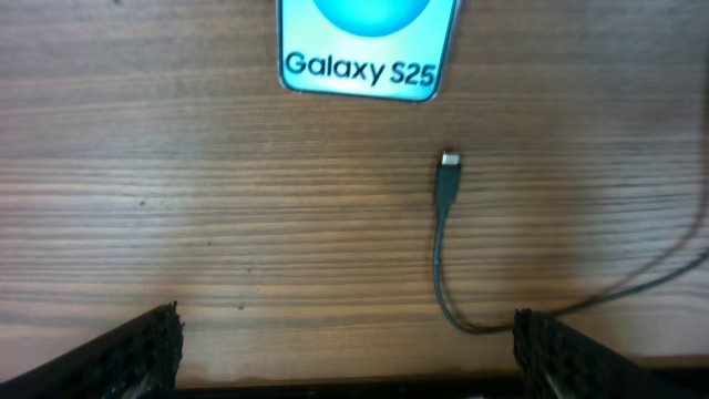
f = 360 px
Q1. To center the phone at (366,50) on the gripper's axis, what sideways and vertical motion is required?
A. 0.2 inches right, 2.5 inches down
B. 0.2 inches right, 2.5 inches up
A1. B.

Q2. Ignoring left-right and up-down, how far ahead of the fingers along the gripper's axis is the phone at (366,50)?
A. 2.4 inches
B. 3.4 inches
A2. B.

